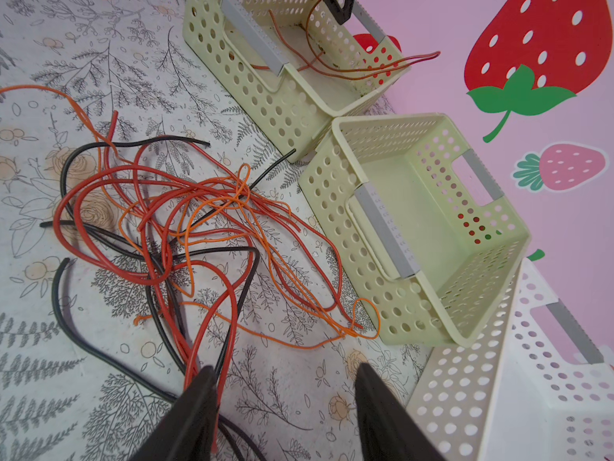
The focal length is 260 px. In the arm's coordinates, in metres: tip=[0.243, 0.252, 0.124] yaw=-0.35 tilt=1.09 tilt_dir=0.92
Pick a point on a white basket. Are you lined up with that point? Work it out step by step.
White basket: at (465, 389)
Where the gripper would land if lowered straight down: (200, 391)
Gap right in the image ≈ 0.200 m
Gap up in the image ≈ 0.001 m
Image right, in the arm's axes = (cos(yaw), sin(yaw)) = (cos(-0.35), sin(-0.35)) = (0.939, -0.343)
Image up, in the arm's axes = (-sin(yaw), cos(yaw)) = (0.343, 0.939)
Move = gap right × image right + gap up × image up = 0.200 × (0.939, -0.343) + 0.001 × (0.343, 0.939) = (0.188, -0.068) m
Goal = tip + move = (0.243, 0.252) + (0.188, -0.068) = (0.431, 0.184) m
Distance to move = √(0.188² + (-0.068)²) = 0.200 m
Lined up (within 0.02 m)? 0.200 ≥ 0.02, so no
